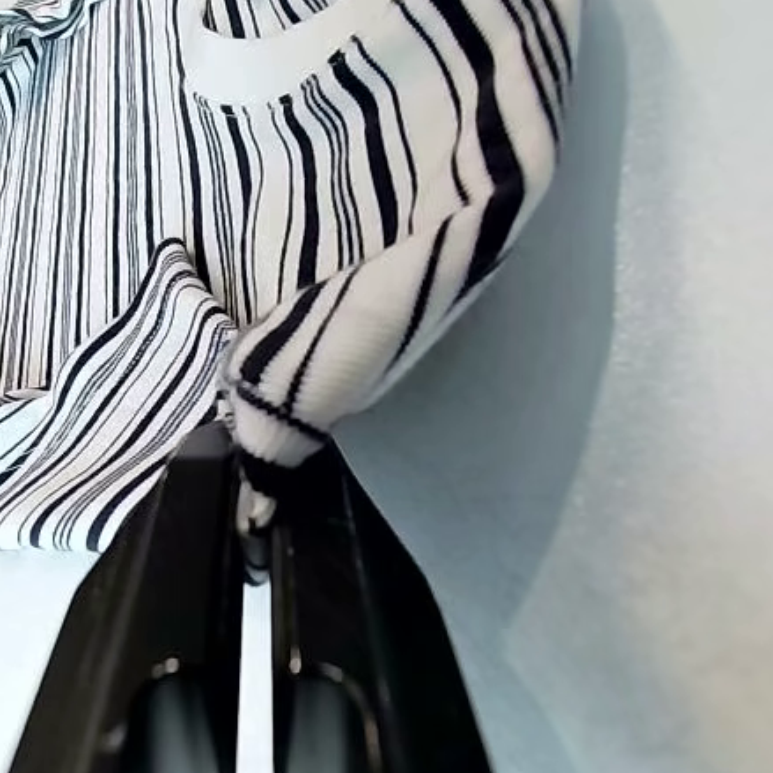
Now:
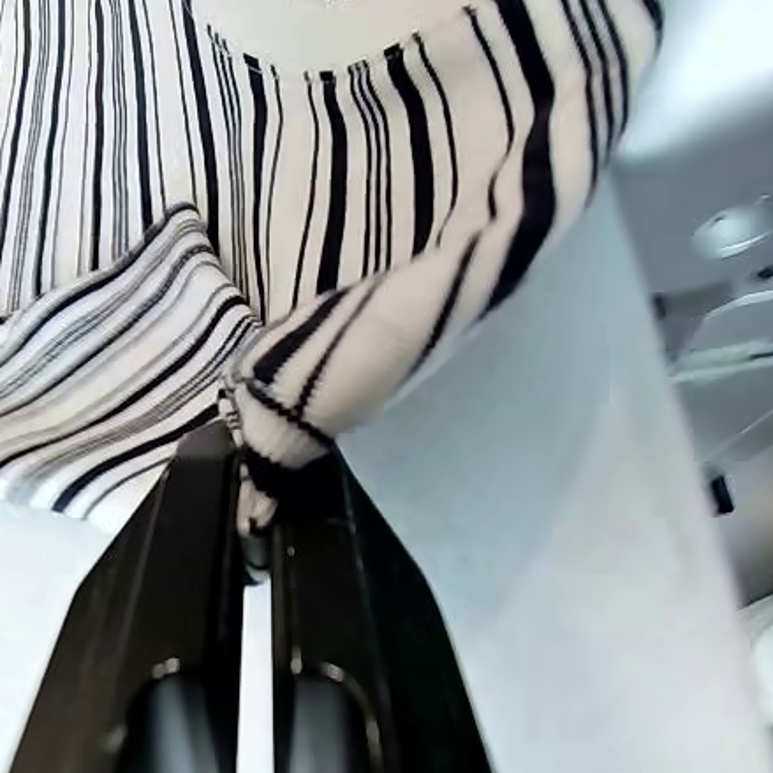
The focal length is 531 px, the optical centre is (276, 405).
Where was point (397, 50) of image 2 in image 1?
moved
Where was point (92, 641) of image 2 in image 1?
on the gripper
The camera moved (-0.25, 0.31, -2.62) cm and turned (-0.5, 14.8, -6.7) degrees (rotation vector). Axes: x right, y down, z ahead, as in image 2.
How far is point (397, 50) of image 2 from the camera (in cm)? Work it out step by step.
Same point in image 1: it moved, so can't triangulate
Depth by eye: about 13.7 cm
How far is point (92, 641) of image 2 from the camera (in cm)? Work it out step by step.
Same point in image 1: it moves with the camera, so can't triangulate
Depth by eye: about 5.8 cm
